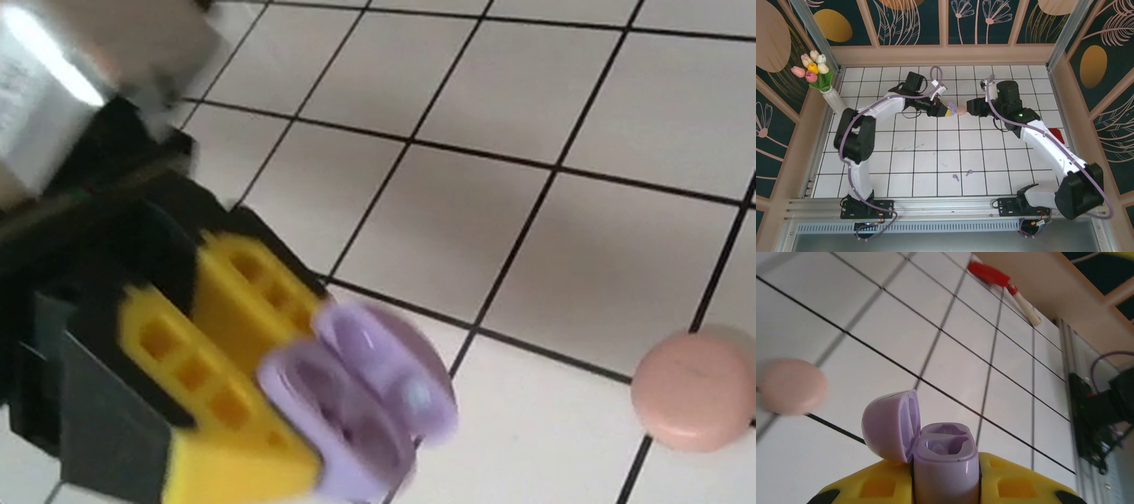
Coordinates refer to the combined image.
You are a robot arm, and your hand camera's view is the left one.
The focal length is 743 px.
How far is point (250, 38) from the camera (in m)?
0.566
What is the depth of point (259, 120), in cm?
51.4
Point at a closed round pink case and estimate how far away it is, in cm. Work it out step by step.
Location: (696, 390)
Opposite edges: (640, 420), (749, 366)
Size in pixels = √((749 − 640)² + (420 − 366)²) = 122 px
Real size ≈ 4.8 cm
Depth = focal length × real size / size in pixels = 743 × 4.8 / 122 = 29.2 cm
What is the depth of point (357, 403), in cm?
19.7
